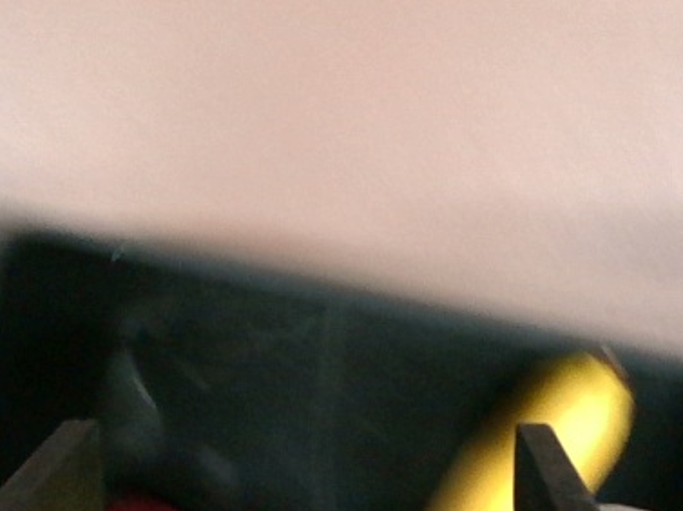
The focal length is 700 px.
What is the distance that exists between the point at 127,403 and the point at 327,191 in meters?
0.122

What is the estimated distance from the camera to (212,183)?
295mm

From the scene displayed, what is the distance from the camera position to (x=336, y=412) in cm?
30.6

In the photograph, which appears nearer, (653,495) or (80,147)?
(80,147)

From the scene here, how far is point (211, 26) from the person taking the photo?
0.287 meters

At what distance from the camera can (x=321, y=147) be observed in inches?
11.64

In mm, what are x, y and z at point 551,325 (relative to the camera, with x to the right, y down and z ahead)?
(92, 30, 310)

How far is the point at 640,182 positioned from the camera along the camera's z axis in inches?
12.04

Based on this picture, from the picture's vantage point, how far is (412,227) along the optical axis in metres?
0.302

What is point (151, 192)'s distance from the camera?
0.962 ft

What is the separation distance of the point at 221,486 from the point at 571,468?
20.5 cm

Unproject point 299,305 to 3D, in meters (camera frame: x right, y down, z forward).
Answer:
(-0.018, 0.021, 0.301)

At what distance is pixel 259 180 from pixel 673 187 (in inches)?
7.16

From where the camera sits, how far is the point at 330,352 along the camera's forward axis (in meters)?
0.303

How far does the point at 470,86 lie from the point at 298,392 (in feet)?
0.492

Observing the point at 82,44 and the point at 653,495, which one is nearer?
the point at 82,44

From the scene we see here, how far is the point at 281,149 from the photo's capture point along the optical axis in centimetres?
29.5

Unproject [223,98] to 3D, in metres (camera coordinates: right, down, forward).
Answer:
(-0.049, -0.066, 0.291)

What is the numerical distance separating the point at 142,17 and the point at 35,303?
4.99 inches

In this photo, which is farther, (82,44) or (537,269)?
(537,269)

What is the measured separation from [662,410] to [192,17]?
262 mm
